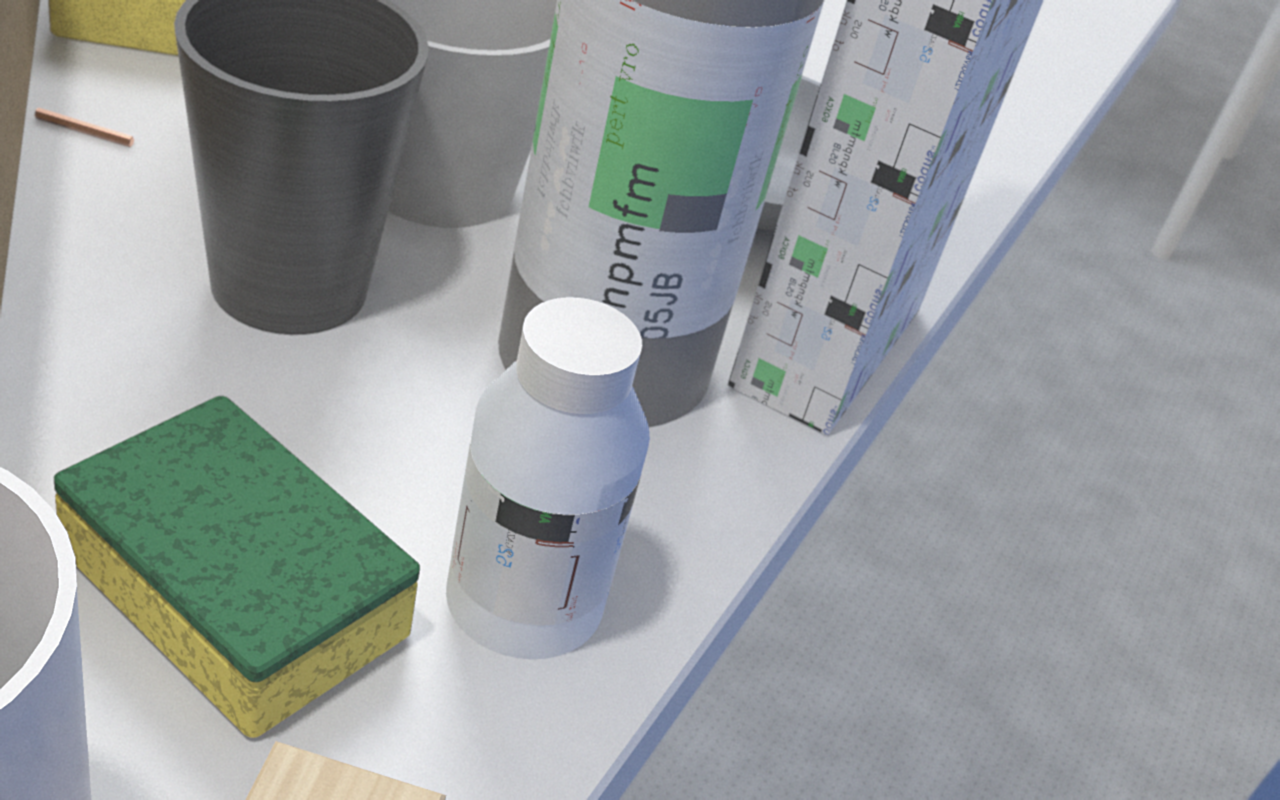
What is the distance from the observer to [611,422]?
38.4cm

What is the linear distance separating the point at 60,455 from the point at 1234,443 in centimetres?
167.5

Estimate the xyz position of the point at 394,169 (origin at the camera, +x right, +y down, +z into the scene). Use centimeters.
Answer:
(-7.8, -7.4, 48.6)

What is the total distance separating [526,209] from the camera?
482 millimetres

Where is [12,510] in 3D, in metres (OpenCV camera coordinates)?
(-0.123, 0.022, 0.299)

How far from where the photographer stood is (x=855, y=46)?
44.4 centimetres

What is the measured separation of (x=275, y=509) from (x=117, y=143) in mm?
226

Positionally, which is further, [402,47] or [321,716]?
[402,47]

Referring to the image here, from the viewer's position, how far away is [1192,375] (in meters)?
1.954

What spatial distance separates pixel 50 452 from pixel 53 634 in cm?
19.3

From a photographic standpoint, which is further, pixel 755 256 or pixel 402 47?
pixel 755 256

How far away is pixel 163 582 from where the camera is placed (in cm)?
38.6

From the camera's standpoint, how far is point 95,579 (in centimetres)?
41.3

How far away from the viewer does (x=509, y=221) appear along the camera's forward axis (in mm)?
584

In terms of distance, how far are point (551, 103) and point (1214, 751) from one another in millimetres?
1261

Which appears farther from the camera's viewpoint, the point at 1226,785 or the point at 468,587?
the point at 1226,785

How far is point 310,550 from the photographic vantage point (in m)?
0.403
